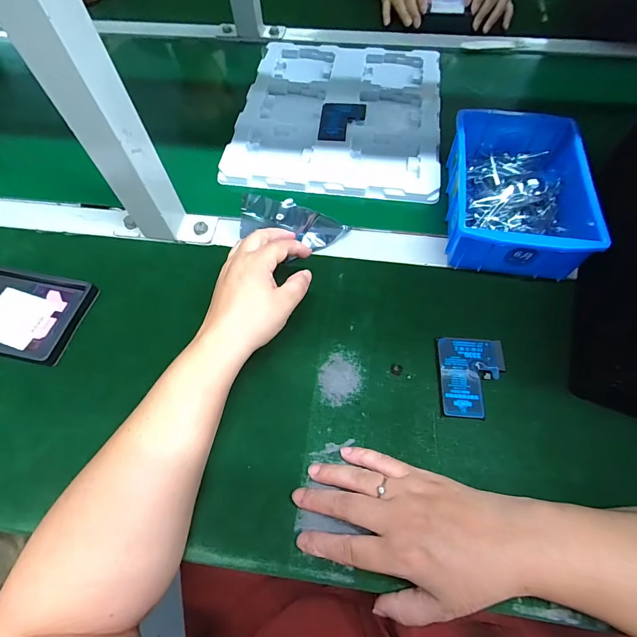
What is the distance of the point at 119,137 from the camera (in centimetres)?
30.6

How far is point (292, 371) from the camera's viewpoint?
1.125ft

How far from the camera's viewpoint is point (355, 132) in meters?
0.494

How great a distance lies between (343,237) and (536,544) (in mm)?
318

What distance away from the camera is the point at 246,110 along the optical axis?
519 mm

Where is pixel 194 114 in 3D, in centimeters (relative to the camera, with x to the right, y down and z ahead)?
(-40.5, -66.8, 118.1)

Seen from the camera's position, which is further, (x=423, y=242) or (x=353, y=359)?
(x=423, y=242)

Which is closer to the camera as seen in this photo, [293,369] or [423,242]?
[293,369]

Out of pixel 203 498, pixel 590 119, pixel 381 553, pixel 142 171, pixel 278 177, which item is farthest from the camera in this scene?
pixel 590 119

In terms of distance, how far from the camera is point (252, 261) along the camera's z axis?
29.6 centimetres

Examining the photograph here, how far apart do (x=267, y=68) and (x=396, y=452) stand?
602 mm

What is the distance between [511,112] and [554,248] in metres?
0.212

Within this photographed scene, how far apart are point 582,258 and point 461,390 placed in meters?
0.174

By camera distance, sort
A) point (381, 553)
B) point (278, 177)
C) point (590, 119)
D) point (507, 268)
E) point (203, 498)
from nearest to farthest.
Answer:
point (381, 553) → point (203, 498) → point (507, 268) → point (278, 177) → point (590, 119)

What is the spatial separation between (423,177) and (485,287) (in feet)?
0.538

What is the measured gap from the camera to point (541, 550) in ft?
0.729

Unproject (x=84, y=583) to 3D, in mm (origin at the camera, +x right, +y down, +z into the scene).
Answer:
(-135, 153, 209)

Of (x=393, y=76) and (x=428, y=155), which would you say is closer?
(x=428, y=155)

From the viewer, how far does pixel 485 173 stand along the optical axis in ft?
1.420

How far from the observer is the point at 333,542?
254 millimetres

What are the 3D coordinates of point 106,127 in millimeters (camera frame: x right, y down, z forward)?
(-174, -157, 296)

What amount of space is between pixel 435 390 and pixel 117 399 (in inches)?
11.58

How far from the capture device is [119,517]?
22.6 cm
